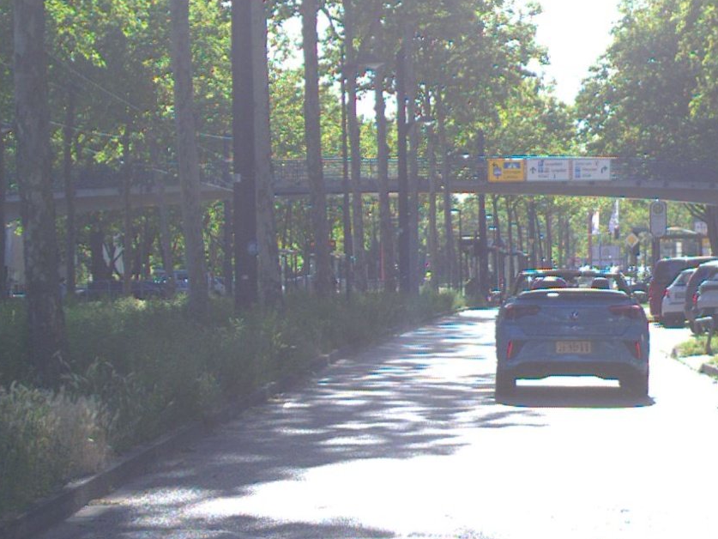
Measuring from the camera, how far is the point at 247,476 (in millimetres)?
21288

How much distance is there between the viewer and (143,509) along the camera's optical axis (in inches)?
734

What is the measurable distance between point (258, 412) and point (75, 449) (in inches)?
421

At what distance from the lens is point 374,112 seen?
7383 centimetres

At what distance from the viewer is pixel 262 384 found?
29702mm

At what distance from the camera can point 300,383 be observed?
3464 cm

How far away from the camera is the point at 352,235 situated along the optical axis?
6095cm

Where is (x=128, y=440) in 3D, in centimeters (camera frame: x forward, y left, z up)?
(1977, 154, -114)

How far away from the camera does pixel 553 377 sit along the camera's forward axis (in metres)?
32.9

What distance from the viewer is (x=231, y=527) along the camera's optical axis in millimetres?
17272

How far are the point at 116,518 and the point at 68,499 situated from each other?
206 cm

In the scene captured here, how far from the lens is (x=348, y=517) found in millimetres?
18030

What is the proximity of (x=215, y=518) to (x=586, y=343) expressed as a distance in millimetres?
15250

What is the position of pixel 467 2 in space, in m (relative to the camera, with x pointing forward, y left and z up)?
(71.49, -2.63, 6.46)

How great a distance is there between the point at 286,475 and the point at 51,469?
471 cm

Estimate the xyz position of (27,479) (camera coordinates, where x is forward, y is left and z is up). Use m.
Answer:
(16.48, 1.85, -1.16)

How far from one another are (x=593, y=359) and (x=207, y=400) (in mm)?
9221
